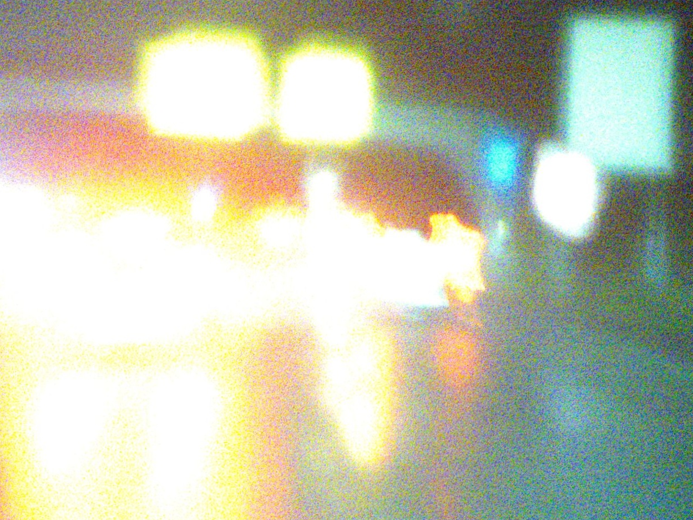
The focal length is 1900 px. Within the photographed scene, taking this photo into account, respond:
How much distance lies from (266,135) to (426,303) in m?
51.0

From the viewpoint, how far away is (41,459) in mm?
12366

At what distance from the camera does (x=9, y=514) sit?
9.98m

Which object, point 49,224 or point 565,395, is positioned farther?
point 49,224

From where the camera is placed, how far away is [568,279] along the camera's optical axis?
37430 millimetres

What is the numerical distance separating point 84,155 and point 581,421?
43.5m

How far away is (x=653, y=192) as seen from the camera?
1463 inches

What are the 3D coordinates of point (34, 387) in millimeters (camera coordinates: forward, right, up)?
(19391, -3167, -1281)

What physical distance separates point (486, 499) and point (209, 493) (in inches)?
62.5

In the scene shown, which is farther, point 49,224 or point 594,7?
point 49,224

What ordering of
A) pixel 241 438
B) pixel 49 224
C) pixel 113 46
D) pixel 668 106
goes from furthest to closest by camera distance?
pixel 113 46, pixel 49 224, pixel 668 106, pixel 241 438

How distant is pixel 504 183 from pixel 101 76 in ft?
115

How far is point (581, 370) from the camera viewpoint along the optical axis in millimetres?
37264

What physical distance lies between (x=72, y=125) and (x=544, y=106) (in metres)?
43.0

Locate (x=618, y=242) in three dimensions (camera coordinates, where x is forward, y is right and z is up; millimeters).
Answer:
(37332, 5365, 332)

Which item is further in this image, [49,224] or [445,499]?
[49,224]

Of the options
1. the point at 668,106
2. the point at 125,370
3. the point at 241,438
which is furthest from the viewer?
the point at 668,106

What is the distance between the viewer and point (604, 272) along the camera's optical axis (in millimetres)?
37266

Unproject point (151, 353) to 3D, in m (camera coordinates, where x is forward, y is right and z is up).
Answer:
(19.57, -2.00, -0.95)

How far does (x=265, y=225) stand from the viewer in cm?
7923

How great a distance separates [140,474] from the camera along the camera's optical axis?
11618mm

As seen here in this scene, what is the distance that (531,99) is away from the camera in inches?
1471

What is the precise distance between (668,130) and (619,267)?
9.33 feet
